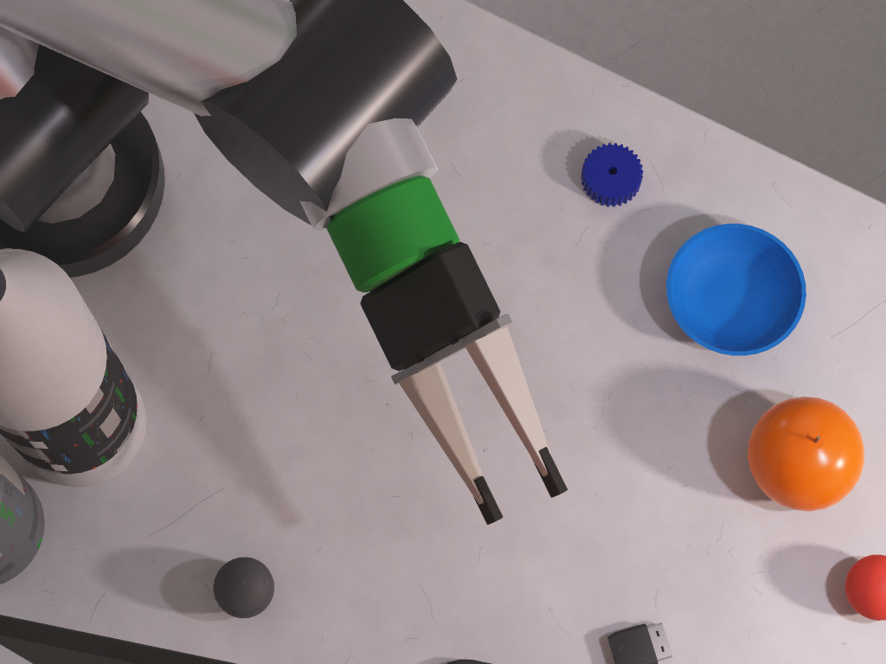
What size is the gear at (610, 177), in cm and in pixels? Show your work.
True size ~ 4.5 cm
Opposite edges: (603, 204), (620, 145)
Size in pixels = sqrt((620 - 603)**2 + (204 - 145)**2) = 61 px
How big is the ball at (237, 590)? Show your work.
True size ~ 3.9 cm
Opposite edges: (216, 601), (270, 574)
Size in pixels = sqrt((270 - 216)**2 + (601 - 574)**2) = 60 px
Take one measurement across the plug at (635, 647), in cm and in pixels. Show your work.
True size ~ 3.7 cm
Opposite edges: (613, 654), (667, 639)
Size in pixels = sqrt((667 - 613)**2 + (654 - 639)**2) = 56 px
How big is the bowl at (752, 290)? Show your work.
True size ~ 9.5 cm
Opposite edges: (666, 290), (805, 290)
Size in pixels = 805 - 666 = 139 px
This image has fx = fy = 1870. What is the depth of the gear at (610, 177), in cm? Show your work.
Depth = focal length * true size / size in pixels = 1870 * 4.5 / 61 = 138.0 cm
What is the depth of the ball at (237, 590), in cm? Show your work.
Depth = focal length * true size / size in pixels = 1870 * 3.9 / 60 = 121.5 cm
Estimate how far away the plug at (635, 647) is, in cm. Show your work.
Depth = focal length * true size / size in pixels = 1870 * 3.7 / 56 = 123.6 cm
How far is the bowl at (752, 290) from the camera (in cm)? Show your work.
Depth = focal length * true size / size in pixels = 1870 * 9.5 / 139 = 127.8 cm
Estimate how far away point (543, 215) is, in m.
1.32
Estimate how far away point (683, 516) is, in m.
1.26
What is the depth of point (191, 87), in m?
1.08
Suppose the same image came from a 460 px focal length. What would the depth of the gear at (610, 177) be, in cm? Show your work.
Depth = focal length * true size / size in pixels = 460 * 4.5 / 61 = 33.9 cm
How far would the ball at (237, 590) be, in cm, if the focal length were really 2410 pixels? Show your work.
Depth = focal length * true size / size in pixels = 2410 * 3.9 / 60 = 156.7 cm
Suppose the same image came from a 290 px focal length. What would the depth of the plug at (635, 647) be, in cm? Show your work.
Depth = focal length * true size / size in pixels = 290 * 3.7 / 56 = 19.2 cm
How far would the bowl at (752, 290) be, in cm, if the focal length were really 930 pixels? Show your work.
Depth = focal length * true size / size in pixels = 930 * 9.5 / 139 = 63.6 cm
